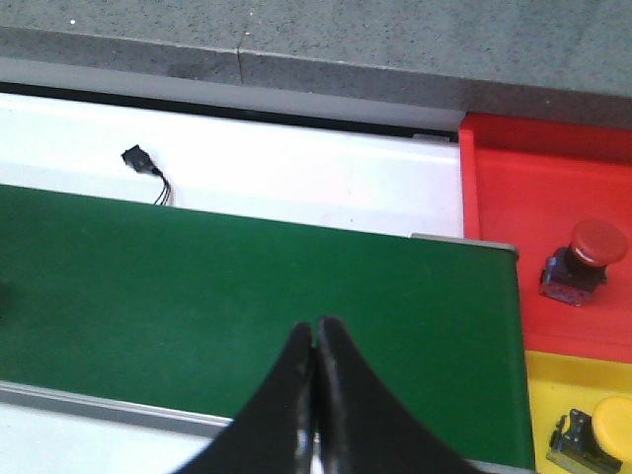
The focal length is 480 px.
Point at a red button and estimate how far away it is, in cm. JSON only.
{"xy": [597, 242], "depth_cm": 35.1}
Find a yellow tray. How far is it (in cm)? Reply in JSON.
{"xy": [565, 382], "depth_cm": 36.3}
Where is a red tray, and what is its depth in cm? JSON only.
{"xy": [538, 177], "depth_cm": 48.1}
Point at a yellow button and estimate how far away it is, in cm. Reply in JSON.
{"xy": [613, 412], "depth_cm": 28.5}
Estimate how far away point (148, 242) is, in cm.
36.0
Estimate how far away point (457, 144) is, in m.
0.51
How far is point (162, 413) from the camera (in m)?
0.30
